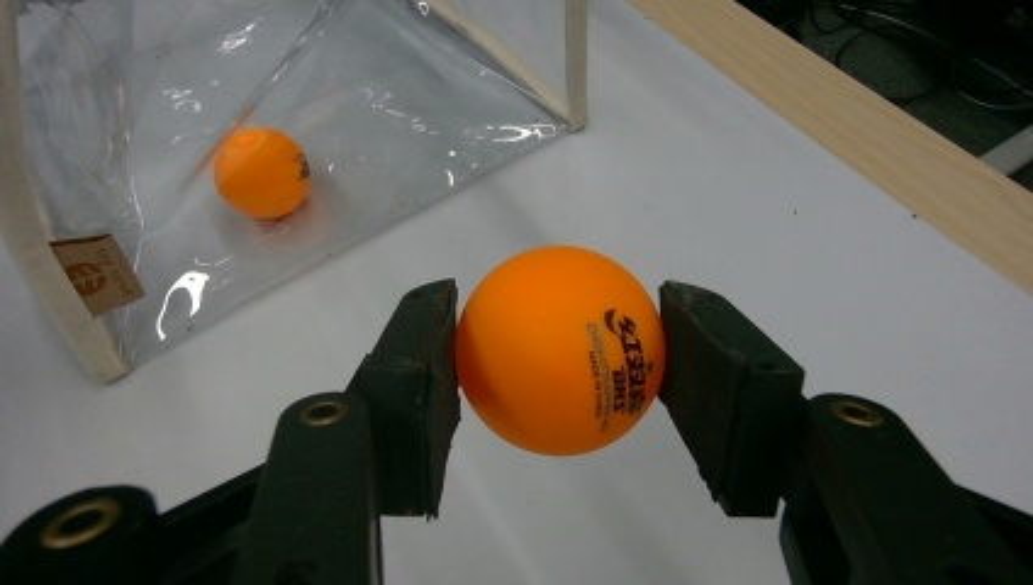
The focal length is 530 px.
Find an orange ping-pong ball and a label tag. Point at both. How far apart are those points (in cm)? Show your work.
Orange ping-pong ball: pixel (259, 159), depth ≈ 22.1 cm
Label tag: pixel (91, 259), depth ≈ 18.4 cm
Difference across the image ≈ 6.0 cm
Depth difference = 22.1 - 18.4 = 3.7 cm
Straight-line distance = √(difference across the image² + depth difference²) = √(6.0² + 3.7²) = 7.0 cm
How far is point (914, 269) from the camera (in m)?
0.243
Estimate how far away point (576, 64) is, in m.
0.259
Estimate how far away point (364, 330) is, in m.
0.220
